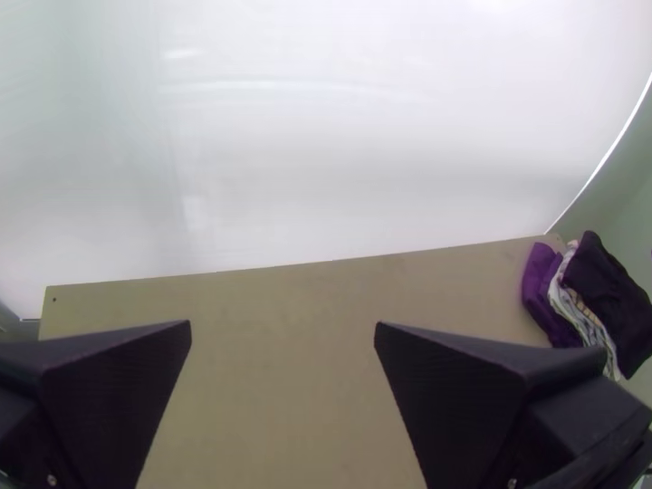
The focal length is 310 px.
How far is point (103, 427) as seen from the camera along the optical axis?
0.153 ft

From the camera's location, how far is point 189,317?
40.0 centimetres

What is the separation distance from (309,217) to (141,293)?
0.328 meters

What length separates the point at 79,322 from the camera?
0.344m

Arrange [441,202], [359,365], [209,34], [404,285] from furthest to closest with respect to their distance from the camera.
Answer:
[441,202]
[404,285]
[359,365]
[209,34]

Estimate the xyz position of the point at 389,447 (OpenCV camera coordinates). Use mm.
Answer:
(96, 270, 351)

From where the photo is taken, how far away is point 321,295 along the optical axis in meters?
0.469

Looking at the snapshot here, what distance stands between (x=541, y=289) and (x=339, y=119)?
20.01 inches

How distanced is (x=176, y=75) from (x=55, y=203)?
0.308 metres

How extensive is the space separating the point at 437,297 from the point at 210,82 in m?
0.479

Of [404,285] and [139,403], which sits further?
[404,285]

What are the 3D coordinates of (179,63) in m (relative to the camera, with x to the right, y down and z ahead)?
(-0.164, -0.216, 0.294)

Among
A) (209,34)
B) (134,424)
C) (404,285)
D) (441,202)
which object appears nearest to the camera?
(134,424)

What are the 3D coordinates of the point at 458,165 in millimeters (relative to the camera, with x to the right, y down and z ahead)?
(272, -158, 580)

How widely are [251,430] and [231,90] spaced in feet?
1.409

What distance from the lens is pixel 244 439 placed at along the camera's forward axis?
1.055 ft

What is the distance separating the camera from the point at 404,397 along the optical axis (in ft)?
0.290

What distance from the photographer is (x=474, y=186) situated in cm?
65.2

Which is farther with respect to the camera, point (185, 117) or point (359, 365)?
point (359, 365)

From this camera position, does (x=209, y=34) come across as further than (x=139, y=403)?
Yes

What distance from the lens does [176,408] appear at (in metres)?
0.321

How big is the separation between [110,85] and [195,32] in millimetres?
124

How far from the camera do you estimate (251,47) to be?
12.15 inches
